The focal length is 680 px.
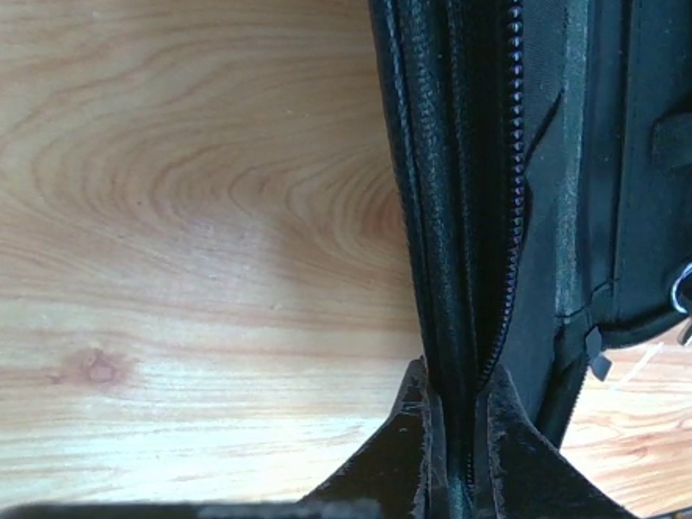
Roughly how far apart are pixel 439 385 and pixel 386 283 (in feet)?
0.242

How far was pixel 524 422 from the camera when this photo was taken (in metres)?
0.102

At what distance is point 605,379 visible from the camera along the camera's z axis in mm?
266

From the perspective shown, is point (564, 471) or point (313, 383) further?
point (313, 383)

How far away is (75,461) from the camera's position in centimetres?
18.3

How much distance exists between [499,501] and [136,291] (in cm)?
11.4

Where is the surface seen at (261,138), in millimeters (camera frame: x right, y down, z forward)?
(-18, -27, 158)

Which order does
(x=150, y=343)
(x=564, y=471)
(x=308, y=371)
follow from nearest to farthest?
(x=564, y=471) → (x=150, y=343) → (x=308, y=371)

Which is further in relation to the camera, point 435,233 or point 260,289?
point 260,289

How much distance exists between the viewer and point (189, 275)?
0.553 ft

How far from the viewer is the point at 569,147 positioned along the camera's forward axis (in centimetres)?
18.5

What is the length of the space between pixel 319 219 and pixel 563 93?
0.230 feet

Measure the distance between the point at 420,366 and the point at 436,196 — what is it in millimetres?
41

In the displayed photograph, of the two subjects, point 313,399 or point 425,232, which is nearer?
point 425,232

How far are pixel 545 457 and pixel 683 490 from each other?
13.43 inches

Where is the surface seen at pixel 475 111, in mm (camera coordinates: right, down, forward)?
(22, -25, 113)

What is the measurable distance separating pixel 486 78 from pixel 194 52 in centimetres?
6.3

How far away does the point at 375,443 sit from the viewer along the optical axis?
0.097 meters

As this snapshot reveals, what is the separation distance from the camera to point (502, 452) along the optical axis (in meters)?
0.090

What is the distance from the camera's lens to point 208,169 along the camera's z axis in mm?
157

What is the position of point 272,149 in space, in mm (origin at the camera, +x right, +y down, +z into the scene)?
(-16, -25, 160)

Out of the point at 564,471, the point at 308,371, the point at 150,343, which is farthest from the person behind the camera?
the point at 308,371

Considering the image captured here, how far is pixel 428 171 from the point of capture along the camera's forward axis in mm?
111
